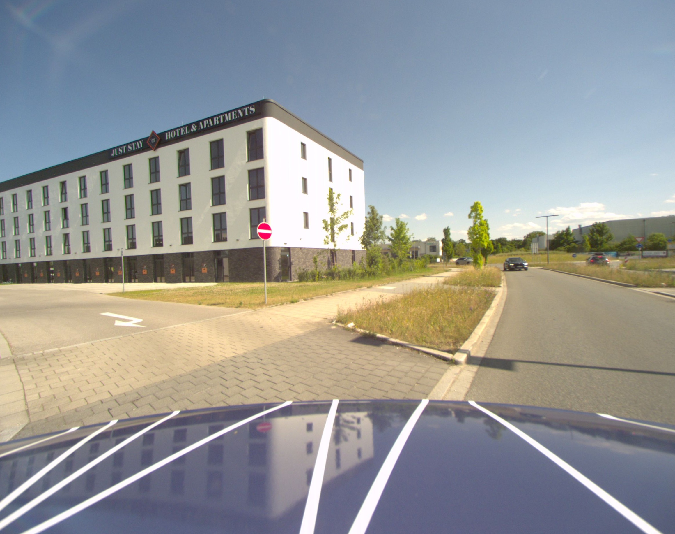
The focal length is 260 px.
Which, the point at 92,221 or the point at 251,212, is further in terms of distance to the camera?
the point at 92,221

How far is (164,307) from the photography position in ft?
34.9

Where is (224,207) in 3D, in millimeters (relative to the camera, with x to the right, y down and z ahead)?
(-9748, -5057, 22670)

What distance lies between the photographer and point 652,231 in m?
67.7

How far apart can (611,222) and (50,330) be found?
104 metres

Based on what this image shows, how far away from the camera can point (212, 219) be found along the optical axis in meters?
23.4

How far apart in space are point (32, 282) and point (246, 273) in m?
36.4

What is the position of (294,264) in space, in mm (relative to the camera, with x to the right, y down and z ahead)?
(-3738, -245, 22809)

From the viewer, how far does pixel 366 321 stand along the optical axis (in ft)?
22.1

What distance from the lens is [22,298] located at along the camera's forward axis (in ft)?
56.3

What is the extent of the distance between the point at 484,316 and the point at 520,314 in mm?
1599

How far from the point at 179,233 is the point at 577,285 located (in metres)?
30.3

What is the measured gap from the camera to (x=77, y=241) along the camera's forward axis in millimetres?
31295

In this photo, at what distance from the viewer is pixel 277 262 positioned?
21.2 m

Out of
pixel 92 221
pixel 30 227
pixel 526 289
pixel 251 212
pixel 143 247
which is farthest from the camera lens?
pixel 30 227

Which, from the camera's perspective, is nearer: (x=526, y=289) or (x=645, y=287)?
(x=645, y=287)

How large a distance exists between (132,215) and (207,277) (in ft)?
41.0

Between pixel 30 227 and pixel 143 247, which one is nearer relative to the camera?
pixel 143 247

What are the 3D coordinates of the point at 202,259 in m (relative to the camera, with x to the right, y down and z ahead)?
(-12.27, -0.66, 23.87)

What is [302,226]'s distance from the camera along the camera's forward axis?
78.0ft

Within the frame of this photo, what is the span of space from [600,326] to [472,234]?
1608cm

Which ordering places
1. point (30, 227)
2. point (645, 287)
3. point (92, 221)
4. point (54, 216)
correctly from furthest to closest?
1. point (30, 227)
2. point (54, 216)
3. point (92, 221)
4. point (645, 287)

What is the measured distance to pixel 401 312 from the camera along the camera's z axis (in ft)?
25.2
